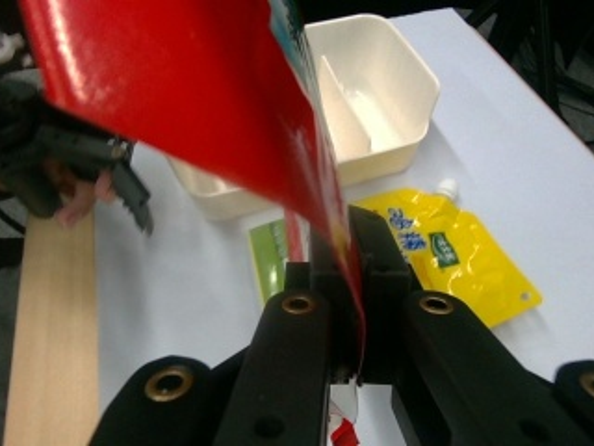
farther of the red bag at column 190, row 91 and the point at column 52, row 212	the point at column 52, row 212
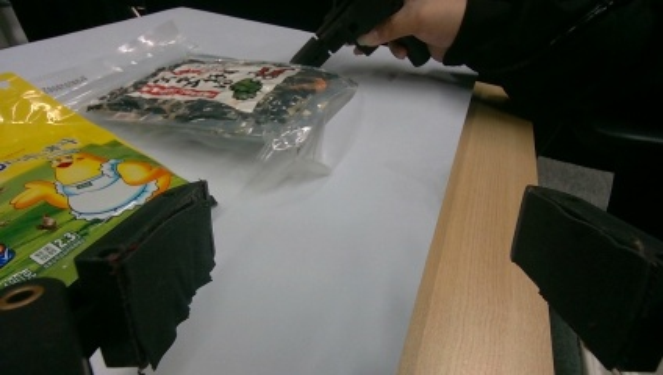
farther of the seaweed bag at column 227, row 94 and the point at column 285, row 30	the point at column 285, row 30
